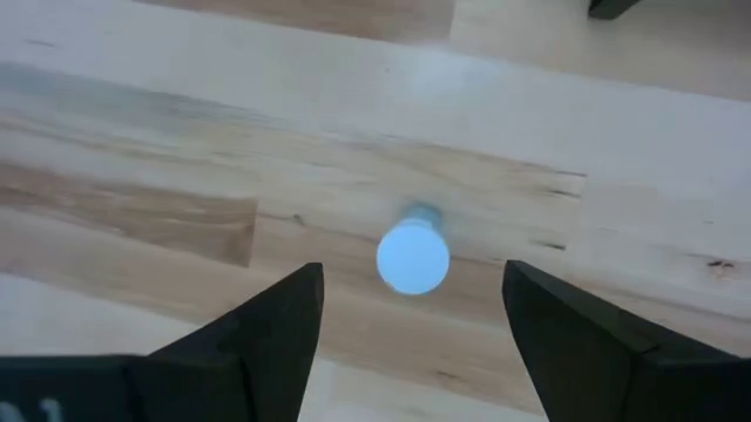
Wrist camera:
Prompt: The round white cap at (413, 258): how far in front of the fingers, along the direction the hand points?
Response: around 24 millimetres

